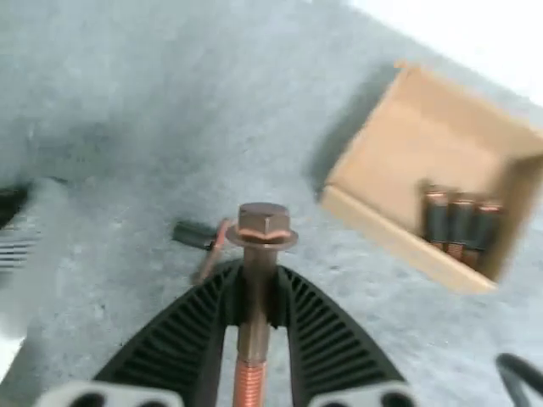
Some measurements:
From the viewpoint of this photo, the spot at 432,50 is 40.8 centimeters away.
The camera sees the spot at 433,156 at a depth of 37.0 centimeters.
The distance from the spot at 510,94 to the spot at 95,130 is 42.1 centimeters.
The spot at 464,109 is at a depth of 35.2 centimeters.
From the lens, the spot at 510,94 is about 39.5 centimeters away.
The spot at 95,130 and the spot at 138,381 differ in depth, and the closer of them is the spot at 138,381.
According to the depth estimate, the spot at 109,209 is 35.3 centimeters from the camera.
